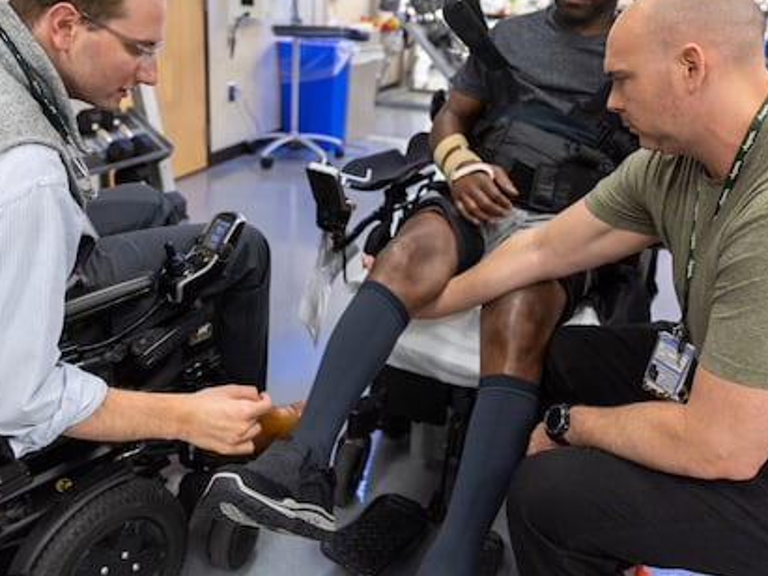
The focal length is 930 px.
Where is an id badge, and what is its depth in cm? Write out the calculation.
Location: (669, 367)
Edges: (666, 399), (675, 330)
Size in the image = sqrt((675 - 666)^2 + (399 - 330)^2) = 70 px
Actual size: about 12.1 cm
Depth = focal length * actual size / size in the image = 930 * 12.1 / 70 = 160.8 cm
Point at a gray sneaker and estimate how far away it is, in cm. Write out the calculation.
Location: (275, 492)
Edges: (206, 489), (333, 496)
Size in the image = sqrt((333 - 206)^2 + (496 - 489)^2) = 127 px
Actual size: about 22.3 cm
Depth = focal length * actual size / size in the image = 930 * 22.3 / 127 = 163.3 cm
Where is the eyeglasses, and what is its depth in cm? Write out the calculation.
Location: (126, 42)
Edges: (79, 14), (156, 55)
Size in the image = sqrt((156 - 79)^2 + (55 - 14)^2) = 87 px
Actual size: about 15.1 cm
Depth = focal length * actual size / size in the image = 930 * 15.1 / 87 = 161.4 cm
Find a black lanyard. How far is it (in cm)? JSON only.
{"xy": [725, 187], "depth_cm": 146.1}
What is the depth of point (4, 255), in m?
1.336
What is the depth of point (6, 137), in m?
1.349
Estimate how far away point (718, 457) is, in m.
1.369
